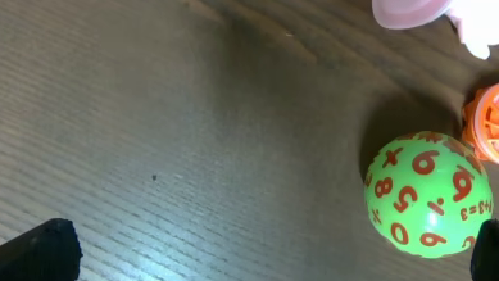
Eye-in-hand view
(1) State the lateral offset of the green ball @ column 429, row 196 with respect to the gripper tips. Answer in cm. Number only. Count left as positive.
Solution: -7.7
